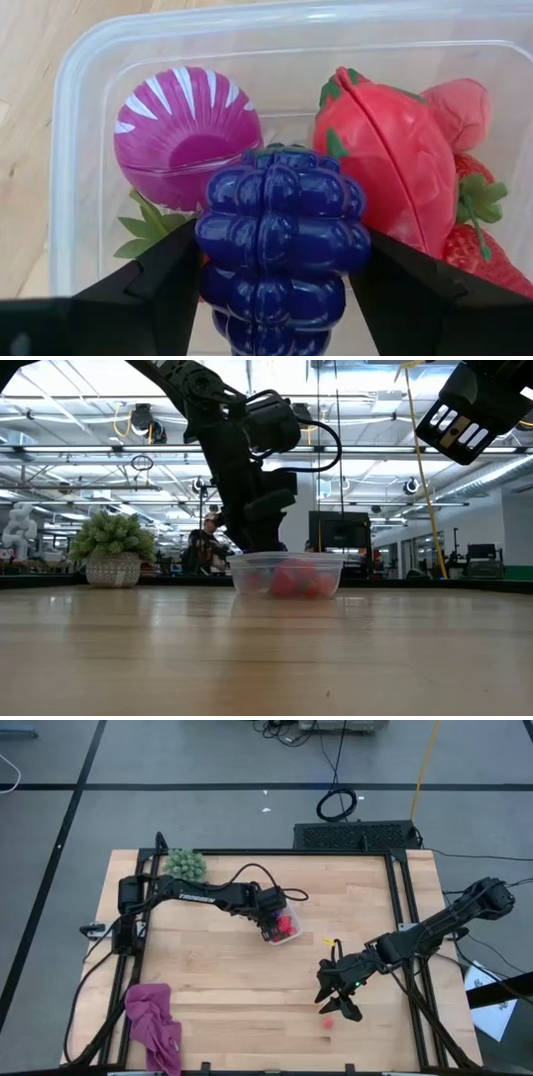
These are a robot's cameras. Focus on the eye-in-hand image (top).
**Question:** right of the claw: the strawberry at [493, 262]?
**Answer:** yes

